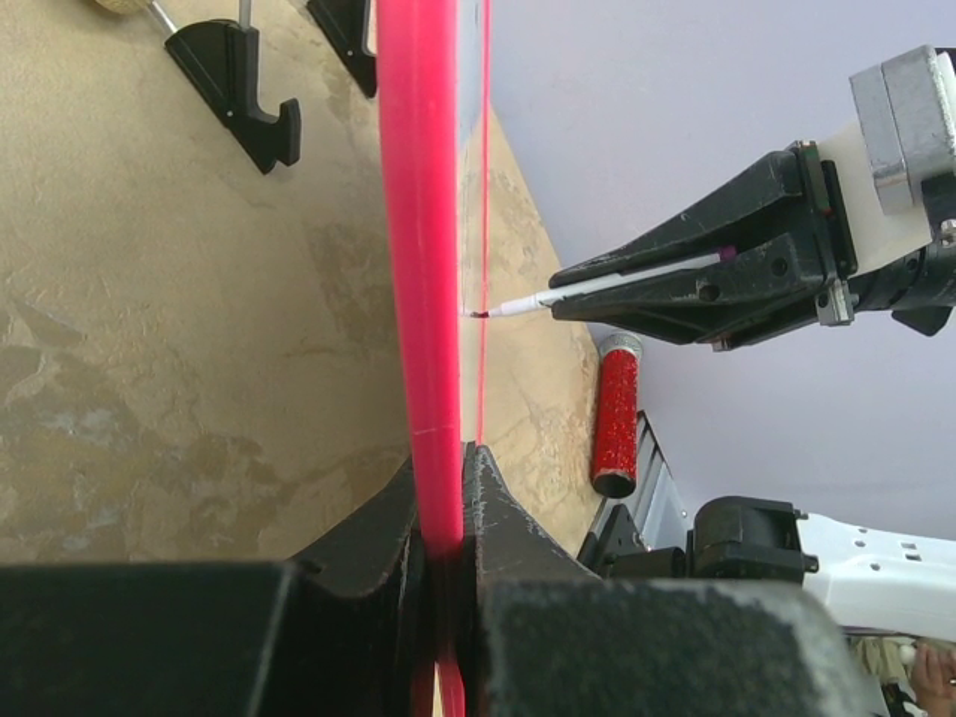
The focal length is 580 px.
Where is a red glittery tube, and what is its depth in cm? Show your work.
Pixel: (616, 424)
Endpoints: (596, 414), (637, 415)
Span in pixels = sqrt((637 - 596)**2 + (415 - 414)**2) = 41 px
Physical span ~ 4.1 cm
Distance = focal length * physical span / span in pixels = 580 * 4.1 / 41 = 58.0 cm
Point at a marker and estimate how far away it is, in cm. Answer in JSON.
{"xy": [548, 298], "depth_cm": 30.3}
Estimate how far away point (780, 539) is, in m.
0.40
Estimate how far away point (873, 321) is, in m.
0.60
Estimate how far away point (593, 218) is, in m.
0.67
